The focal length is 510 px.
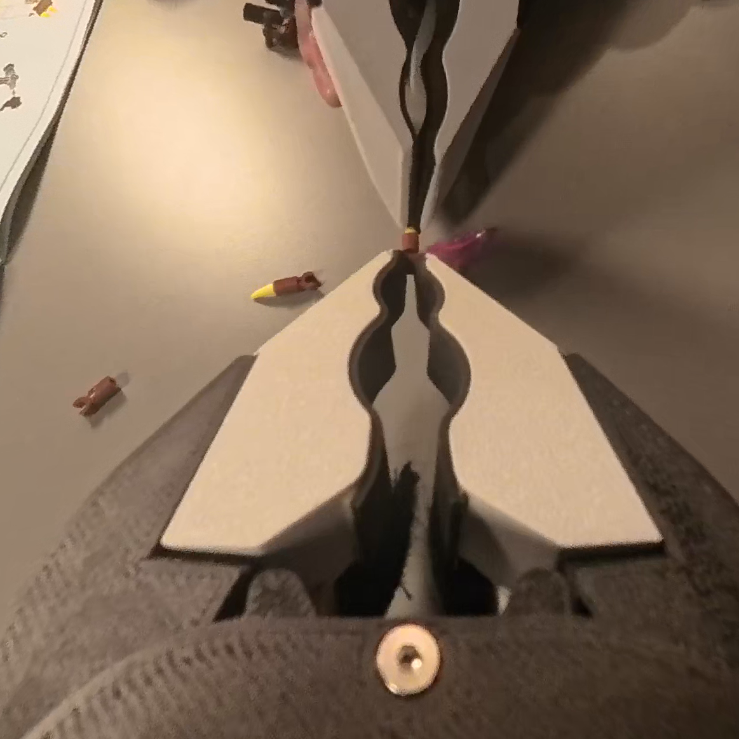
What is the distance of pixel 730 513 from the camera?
0.220ft

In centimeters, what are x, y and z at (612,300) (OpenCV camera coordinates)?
(7.5, -2.2, 15.0)

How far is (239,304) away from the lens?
0.182m

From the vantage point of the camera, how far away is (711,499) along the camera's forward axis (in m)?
0.069

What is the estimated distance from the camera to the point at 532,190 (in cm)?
16.7

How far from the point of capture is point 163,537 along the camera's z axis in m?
0.071

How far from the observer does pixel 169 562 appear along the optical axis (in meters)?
0.068

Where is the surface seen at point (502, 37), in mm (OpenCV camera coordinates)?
(38, -97, 133)

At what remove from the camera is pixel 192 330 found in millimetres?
184

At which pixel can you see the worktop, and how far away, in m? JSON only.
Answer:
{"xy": [663, 229], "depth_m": 0.151}

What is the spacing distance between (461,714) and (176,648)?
0.094ft

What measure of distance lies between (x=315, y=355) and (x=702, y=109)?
0.544ft

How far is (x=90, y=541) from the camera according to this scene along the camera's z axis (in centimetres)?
7.1
